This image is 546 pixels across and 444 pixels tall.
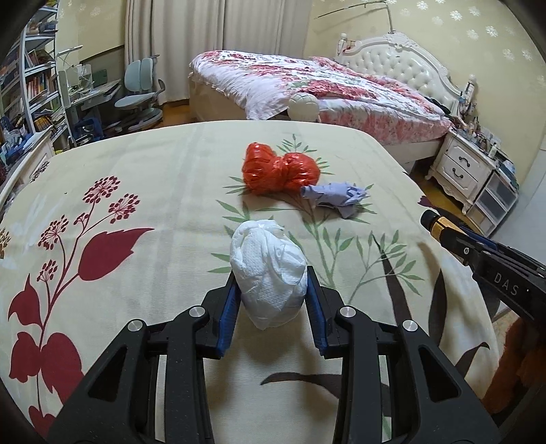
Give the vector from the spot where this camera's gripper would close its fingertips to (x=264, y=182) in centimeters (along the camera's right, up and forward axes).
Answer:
(-0.8, 6.8, 5.5)

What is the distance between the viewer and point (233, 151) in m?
0.26

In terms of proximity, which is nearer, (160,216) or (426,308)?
(426,308)

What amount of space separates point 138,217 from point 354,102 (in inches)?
31.09

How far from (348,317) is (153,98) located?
2.49 meters

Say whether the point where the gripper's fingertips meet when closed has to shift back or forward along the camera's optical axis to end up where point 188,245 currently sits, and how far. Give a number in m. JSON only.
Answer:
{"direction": "forward", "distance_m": 0.026}

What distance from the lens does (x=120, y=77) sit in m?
1.55

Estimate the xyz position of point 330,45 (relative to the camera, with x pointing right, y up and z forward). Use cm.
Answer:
(83.9, 259.4, 223.2)

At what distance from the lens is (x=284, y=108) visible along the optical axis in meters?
0.56

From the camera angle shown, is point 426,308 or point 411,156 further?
point 411,156

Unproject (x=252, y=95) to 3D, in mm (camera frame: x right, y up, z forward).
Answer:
(-70, 401, 588)

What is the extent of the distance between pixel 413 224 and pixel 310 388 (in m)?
0.20

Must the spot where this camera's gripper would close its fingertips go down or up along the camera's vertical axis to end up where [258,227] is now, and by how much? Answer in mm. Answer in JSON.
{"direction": "up", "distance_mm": 32}

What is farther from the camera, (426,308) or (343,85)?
(343,85)

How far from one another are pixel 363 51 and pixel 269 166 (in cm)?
288.9

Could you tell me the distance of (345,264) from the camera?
0.16m

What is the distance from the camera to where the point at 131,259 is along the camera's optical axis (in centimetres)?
14.0

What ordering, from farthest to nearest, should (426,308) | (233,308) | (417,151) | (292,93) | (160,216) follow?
1. (417,151)
2. (292,93)
3. (160,216)
4. (426,308)
5. (233,308)

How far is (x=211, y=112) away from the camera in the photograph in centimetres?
137.2

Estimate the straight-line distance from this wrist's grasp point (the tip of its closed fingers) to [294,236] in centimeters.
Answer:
5.1

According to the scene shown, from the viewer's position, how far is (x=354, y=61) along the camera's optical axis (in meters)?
2.02

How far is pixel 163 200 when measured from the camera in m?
0.19

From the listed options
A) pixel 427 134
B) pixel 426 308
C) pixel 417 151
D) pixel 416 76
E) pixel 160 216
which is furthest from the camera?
pixel 416 76

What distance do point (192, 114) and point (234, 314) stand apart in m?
2.40

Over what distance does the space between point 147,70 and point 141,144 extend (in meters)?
2.18

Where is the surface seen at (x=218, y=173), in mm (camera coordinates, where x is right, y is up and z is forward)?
(-62, 52, 224)

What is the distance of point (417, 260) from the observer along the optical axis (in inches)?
6.62
